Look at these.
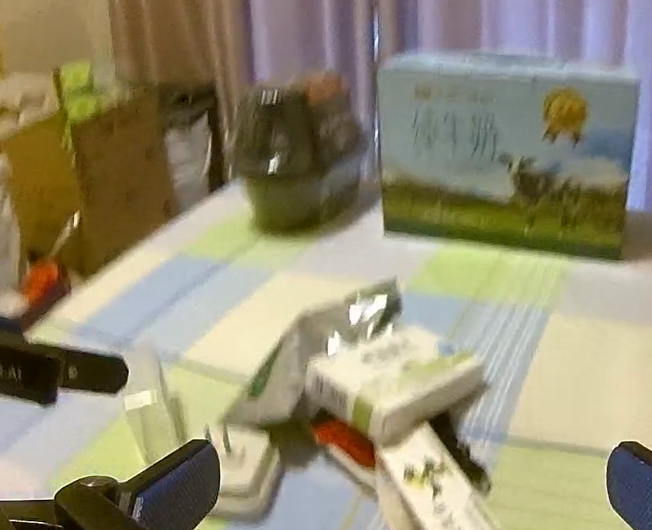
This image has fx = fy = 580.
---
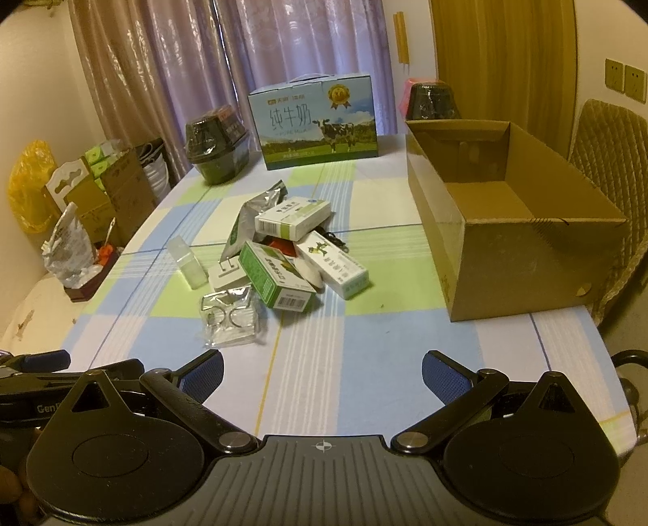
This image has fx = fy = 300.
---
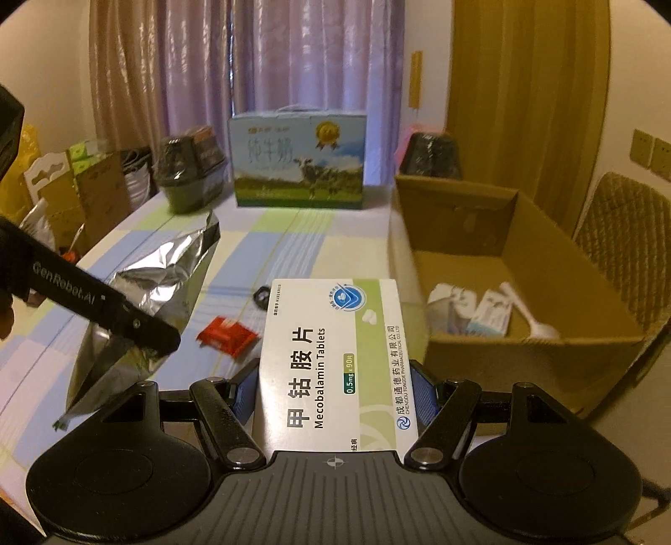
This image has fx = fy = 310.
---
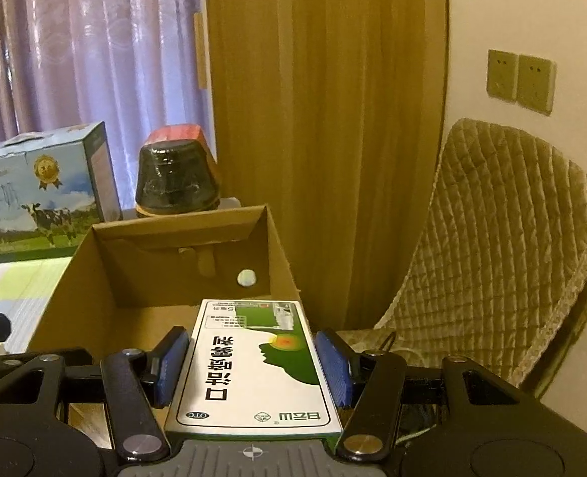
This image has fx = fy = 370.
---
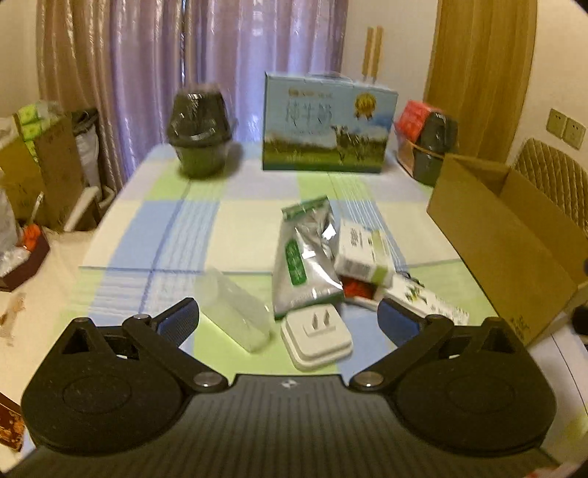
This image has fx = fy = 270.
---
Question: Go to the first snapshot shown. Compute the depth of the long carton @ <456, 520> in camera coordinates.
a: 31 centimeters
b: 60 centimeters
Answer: a

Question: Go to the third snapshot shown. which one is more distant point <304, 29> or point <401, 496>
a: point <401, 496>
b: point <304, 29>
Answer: b

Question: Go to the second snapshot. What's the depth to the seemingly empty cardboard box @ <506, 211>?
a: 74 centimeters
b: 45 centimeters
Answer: b

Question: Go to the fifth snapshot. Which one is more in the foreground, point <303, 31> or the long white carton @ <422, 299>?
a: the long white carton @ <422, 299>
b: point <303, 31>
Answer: a

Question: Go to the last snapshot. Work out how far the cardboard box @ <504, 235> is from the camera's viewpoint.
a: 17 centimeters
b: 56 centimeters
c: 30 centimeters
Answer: c

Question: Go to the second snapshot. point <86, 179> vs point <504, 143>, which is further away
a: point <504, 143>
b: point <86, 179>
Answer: b

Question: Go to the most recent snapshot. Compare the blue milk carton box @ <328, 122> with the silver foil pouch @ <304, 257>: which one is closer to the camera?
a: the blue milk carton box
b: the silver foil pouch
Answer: b

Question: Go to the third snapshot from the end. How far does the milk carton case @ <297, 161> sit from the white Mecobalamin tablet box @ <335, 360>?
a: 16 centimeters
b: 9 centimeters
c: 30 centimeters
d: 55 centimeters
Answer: d

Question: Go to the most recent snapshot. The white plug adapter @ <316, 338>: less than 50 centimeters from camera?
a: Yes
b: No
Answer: a

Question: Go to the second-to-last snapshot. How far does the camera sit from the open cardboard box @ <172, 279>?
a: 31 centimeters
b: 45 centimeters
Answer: b

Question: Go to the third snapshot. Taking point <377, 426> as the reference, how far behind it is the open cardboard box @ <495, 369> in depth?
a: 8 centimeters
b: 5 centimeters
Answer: a

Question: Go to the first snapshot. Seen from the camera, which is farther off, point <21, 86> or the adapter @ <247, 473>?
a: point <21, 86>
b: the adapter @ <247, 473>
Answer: a

